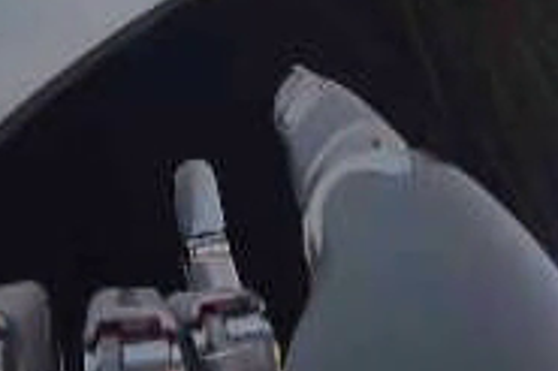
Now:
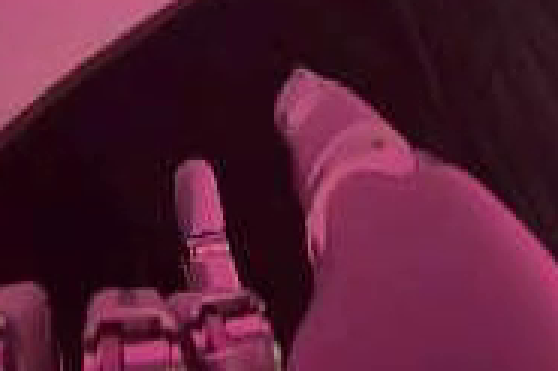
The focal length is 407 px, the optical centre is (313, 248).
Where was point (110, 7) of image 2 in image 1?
[108, 1]
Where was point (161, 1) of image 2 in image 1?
out of view
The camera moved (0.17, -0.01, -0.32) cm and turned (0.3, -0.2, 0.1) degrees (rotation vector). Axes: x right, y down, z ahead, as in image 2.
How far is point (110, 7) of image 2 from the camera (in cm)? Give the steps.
Same point in image 1: (108, 1)
Lens distortion: too large to triangulate
Depth by eye ≈ 20.6 cm
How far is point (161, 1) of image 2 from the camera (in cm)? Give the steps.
Same point in image 1: out of view, so can't triangulate
Depth by eye ≈ 24.8 cm
